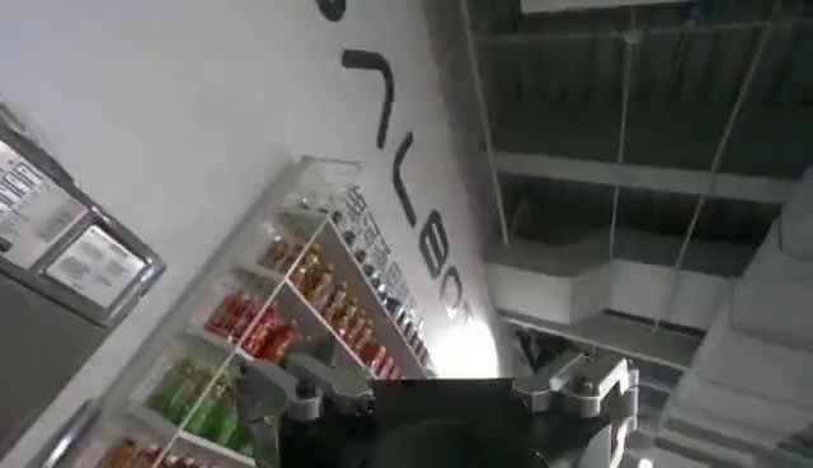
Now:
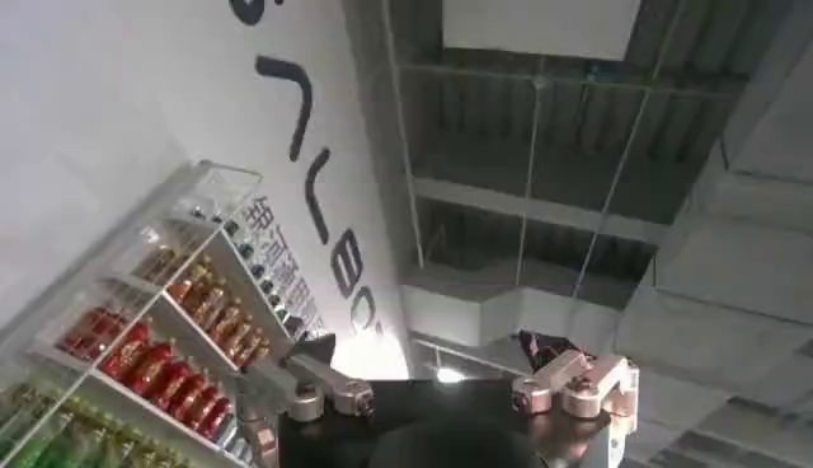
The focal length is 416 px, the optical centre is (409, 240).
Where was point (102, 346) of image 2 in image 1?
[242, 328]
